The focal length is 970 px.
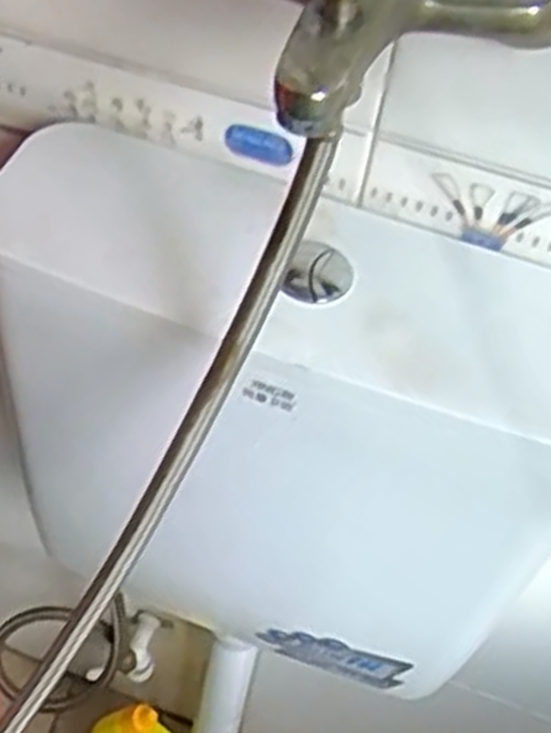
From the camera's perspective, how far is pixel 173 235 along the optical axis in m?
0.527

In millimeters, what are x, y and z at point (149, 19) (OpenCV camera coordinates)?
(-67, -186, 506)

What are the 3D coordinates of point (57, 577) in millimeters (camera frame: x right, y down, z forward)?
(-242, 232, 1097)

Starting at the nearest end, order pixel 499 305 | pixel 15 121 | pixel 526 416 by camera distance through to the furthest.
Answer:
1. pixel 526 416
2. pixel 499 305
3. pixel 15 121

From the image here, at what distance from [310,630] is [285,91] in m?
0.440

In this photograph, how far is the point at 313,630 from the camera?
67.6 centimetres

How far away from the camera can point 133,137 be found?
0.558 m

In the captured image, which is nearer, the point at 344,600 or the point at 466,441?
the point at 466,441

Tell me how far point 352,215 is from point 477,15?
0.174 meters

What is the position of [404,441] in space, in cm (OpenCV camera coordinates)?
(6.4, 3.7, 49.2)

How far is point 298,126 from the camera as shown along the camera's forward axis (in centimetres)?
34.2

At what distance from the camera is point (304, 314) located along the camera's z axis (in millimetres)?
488

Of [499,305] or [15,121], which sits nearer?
[499,305]

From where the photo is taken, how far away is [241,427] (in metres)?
0.528

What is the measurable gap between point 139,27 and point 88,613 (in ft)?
1.005

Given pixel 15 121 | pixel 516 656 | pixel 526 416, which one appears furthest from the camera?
pixel 516 656

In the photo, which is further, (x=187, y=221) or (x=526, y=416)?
(x=187, y=221)

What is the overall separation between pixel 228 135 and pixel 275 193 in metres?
0.042

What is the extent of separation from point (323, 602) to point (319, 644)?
0.212ft

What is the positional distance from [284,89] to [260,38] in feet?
0.540

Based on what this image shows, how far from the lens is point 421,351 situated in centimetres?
48.6

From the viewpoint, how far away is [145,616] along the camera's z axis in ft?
3.303

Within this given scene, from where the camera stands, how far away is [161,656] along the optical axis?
107.9 cm
